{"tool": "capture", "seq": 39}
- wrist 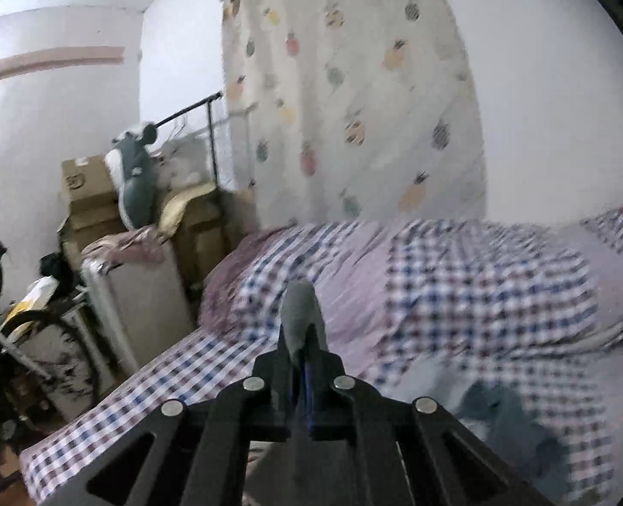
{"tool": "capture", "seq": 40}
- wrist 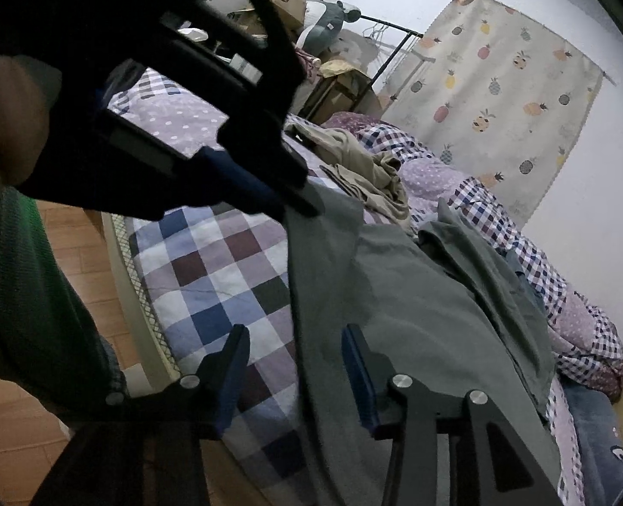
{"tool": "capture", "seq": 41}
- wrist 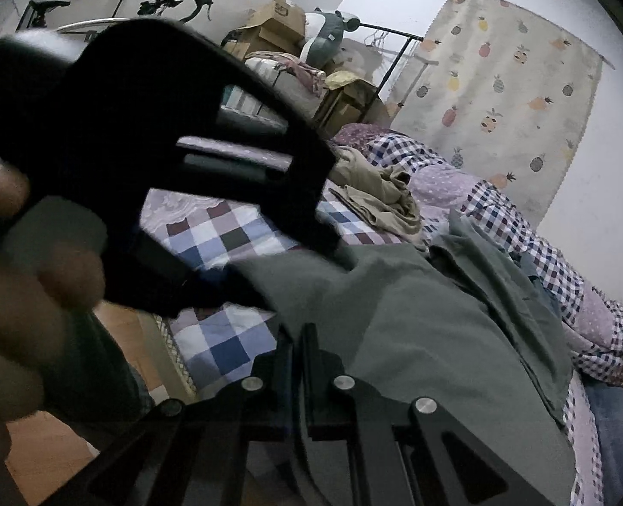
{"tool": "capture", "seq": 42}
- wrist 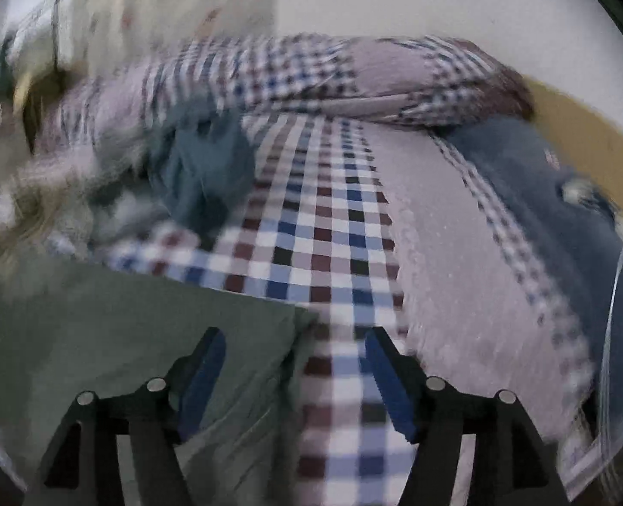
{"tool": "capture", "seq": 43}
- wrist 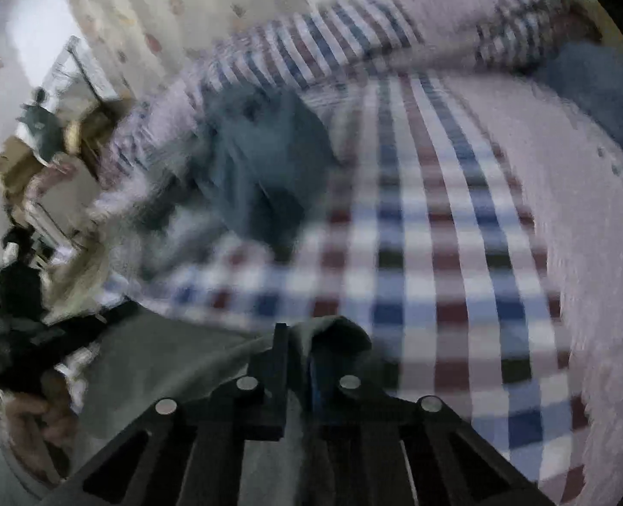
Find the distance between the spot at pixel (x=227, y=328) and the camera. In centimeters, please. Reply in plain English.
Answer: Looks like 20.9 centimetres.
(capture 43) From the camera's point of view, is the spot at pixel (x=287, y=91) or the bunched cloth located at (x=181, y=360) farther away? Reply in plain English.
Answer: That's the spot at pixel (x=287, y=91).
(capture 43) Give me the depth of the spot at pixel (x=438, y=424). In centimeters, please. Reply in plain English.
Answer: Maybe 5.6 centimetres.
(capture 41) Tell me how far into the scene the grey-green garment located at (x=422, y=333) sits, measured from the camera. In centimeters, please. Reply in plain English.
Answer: 21.4 centimetres.
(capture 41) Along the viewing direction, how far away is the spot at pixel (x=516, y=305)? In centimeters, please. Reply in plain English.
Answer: 33.3 centimetres.
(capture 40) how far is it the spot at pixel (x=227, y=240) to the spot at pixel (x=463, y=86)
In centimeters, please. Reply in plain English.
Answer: My estimate is 168.3 centimetres.
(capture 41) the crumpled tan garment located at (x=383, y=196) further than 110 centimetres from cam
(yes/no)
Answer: no
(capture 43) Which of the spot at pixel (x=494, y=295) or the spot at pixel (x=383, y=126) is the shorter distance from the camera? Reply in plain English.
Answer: That's the spot at pixel (x=494, y=295).
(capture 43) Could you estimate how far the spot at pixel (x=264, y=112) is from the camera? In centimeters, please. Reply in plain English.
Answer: Estimated at 26.6 centimetres.
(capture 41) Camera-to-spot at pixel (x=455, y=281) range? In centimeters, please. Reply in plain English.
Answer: 35.8 centimetres from the camera.
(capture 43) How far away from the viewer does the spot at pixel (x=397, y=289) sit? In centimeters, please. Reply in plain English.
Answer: Maybe 19.7 centimetres.
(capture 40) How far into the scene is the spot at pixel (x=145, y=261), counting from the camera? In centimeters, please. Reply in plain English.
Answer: The spot at pixel (x=145, y=261) sits about 18.0 centimetres away.
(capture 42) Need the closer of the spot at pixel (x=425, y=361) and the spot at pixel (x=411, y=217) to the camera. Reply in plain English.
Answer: Looks like the spot at pixel (x=425, y=361).
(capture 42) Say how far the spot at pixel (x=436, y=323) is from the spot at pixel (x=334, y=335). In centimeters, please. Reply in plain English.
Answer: Straight line: 12.4 centimetres.
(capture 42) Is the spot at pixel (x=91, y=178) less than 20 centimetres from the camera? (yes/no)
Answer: no
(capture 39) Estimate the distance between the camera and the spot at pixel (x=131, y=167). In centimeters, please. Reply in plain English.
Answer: About 107.3 centimetres from the camera.
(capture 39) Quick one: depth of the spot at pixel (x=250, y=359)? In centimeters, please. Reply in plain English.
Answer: Around 66.9 centimetres.
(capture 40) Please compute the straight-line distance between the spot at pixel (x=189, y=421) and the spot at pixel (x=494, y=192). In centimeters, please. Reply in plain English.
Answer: That's roughly 154.7 centimetres.
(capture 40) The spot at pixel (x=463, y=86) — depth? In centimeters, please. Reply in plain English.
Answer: Approximately 115.6 centimetres.
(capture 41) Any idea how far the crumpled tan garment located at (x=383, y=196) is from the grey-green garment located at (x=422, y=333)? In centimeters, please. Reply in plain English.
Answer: Around 29.9 centimetres.
